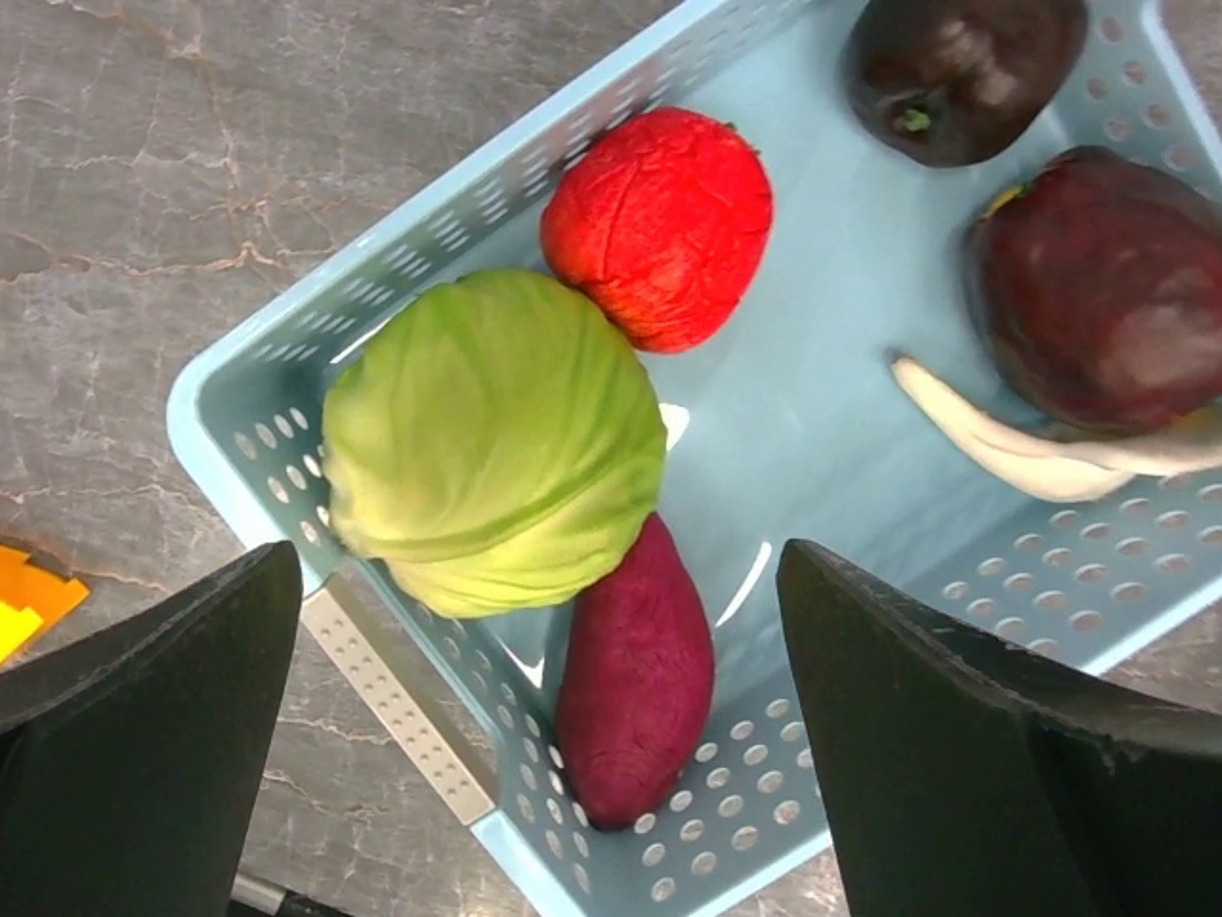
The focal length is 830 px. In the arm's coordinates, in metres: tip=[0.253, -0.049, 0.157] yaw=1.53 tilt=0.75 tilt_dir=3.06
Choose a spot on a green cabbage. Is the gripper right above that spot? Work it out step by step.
Green cabbage: at (493, 430)
Spot straight below the gripper: (532, 501)
Gap right in the image ≈ -0.009 m
Gap up in the image ≈ 0.019 m
Image right, in the arm's axes = (cos(yaw), sin(yaw)) = (cos(1.53), sin(1.53)) = (0.041, 0.999)
Image up, in the arm's axes = (-sin(yaw), cos(yaw)) = (-0.999, 0.041)
Move = gap right × image right + gap up × image up = -0.009 × (0.041, 0.999) + 0.019 × (-0.999, 0.041) = (-0.019, -0.008) m
New position = tip + move = (0.253, -0.049) + (-0.019, -0.008) = (0.234, -0.057) m
Distance to move = √((-0.019)² + (-0.008)²) = 0.021 m
Lined up (within 0.02 m)? 0.021 ≥ 0.02, so no
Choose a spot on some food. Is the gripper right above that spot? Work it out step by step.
Food: at (657, 218)
Spot straight below the gripper: (532, 501)
Gap right in the image ≈ 0.034 m
Gap up in the image ≈ 0.072 m
Image right, in the arm's axes = (cos(yaw), sin(yaw)) = (cos(1.53), sin(1.53)) = (0.041, 0.999)
Image up, in the arm's axes = (-sin(yaw), cos(yaw)) = (-0.999, 0.041)
Move = gap right × image right + gap up × image up = 0.034 × (0.041, 0.999) + 0.072 × (-0.999, 0.041) = (-0.071, 0.037) m
New position = tip + move = (0.253, -0.049) + (-0.071, 0.037) = (0.182, -0.012) m
Distance to move = √((-0.071)² + 0.037²) = 0.080 m
Lined up (within 0.02 m)? 0.080 ≥ 0.02, so no
